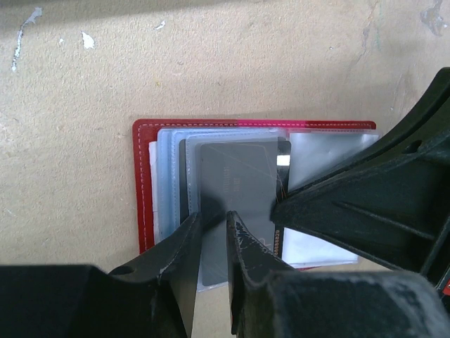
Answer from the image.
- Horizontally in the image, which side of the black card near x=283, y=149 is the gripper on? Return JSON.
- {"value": "left"}
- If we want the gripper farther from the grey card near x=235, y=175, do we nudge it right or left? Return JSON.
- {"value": "left"}
